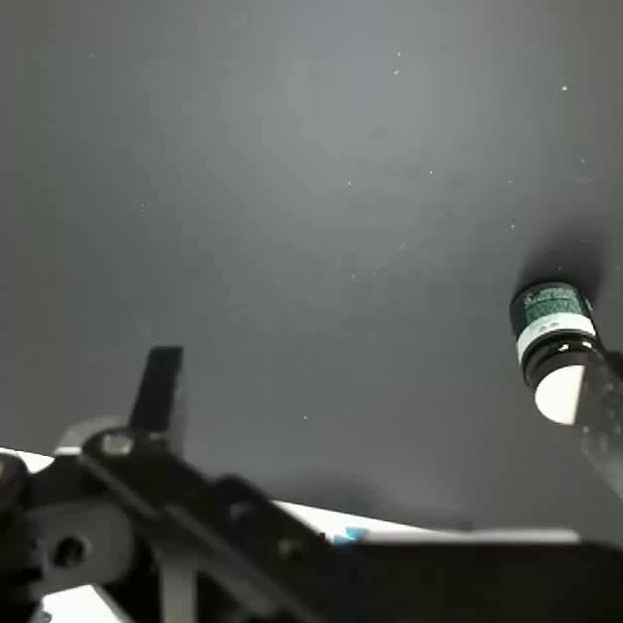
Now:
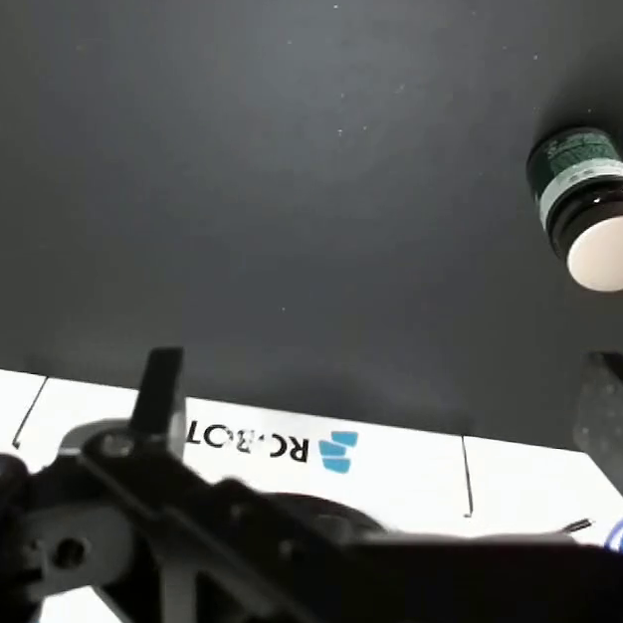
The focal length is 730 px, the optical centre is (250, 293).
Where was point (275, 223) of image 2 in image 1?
[298, 346]
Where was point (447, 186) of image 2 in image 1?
[443, 322]
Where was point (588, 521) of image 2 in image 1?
hidden
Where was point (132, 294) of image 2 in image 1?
hidden
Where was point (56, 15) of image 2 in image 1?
[126, 181]
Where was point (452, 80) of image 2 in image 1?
[445, 240]
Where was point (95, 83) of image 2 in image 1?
[154, 231]
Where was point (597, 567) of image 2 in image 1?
on the gripper
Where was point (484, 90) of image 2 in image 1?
[471, 249]
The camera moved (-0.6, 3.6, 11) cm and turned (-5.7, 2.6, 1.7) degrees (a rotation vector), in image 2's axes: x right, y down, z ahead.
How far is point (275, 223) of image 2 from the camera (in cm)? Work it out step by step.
Match in image 1: (298, 346)
Lens distortion: small
Without the rotation = (298, 346) rotated by (5.7, -2.6, -1.7) degrees = (265, 272)
Disparity in y = 272 - 223 = 49 px
Pixels from centre = 272 - 293 = -21 px
Depth = (focal length · move down - pixels from centre · move ahead) / disparity = (730 · 3.6 - (-21) · 11) / 49 = (2628 - (-231)) / 49 = 2859 / 49 = 58.3 cm
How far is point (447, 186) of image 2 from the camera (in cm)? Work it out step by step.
Match in image 1: (443, 322)
Lens distortion: small
Without the rotation = (443, 322) rotated by (5.7, -2.6, -1.7) degrees = (408, 244)
Disparity in y = 244 - 186 = 58 px
Pixels from centre = 244 - 293 = -49 px
Depth = (focal length · move down - pixels from centre · move ahead) / disparity = (730 · 3.6 - (-49) · 11) / 58 = (2628 - (-539)) / 58 = 3167 / 58 = 54.6 cm
